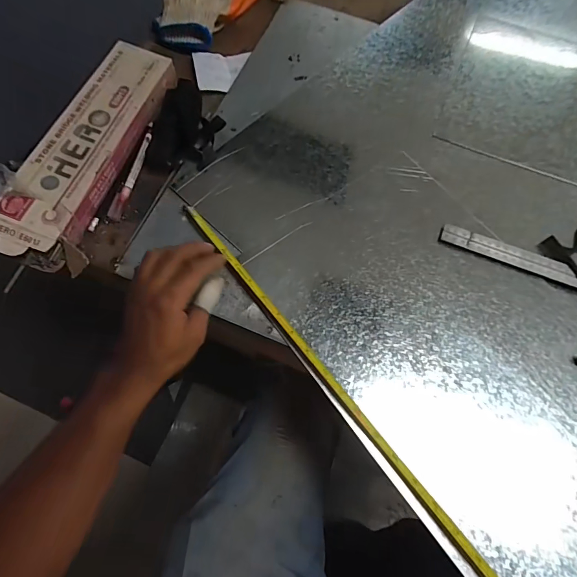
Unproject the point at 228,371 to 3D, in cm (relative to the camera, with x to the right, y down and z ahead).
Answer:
(-16.7, 22.7, 99.2)

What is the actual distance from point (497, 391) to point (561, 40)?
589mm

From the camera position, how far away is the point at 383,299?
0.419 meters

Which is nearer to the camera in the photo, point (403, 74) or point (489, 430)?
point (489, 430)

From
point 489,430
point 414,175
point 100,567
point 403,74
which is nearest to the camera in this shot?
point 489,430

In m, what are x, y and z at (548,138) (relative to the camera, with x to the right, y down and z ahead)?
(0.360, -0.208, 0.520)

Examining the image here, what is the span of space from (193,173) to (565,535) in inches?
21.55

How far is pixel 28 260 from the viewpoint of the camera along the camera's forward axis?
39.2cm

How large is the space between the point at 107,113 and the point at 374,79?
1.262 ft

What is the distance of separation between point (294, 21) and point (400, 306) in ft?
1.631

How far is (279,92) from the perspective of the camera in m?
0.528

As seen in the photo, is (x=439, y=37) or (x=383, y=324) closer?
(x=383, y=324)

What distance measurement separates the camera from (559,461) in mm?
365

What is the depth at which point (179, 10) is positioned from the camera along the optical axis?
534 millimetres

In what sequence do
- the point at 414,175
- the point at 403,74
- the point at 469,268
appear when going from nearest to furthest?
1. the point at 469,268
2. the point at 414,175
3. the point at 403,74

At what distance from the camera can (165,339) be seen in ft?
1.089

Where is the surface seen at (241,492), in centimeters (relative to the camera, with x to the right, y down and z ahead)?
(-6.0, 25.6, 45.6)

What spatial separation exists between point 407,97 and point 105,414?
22.14 inches

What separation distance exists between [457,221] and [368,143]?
0.524 feet

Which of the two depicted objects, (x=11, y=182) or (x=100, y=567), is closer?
(x=11, y=182)

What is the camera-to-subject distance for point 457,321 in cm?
41.4

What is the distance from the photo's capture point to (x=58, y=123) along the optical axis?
0.432 meters

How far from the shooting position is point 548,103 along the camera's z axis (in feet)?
1.788
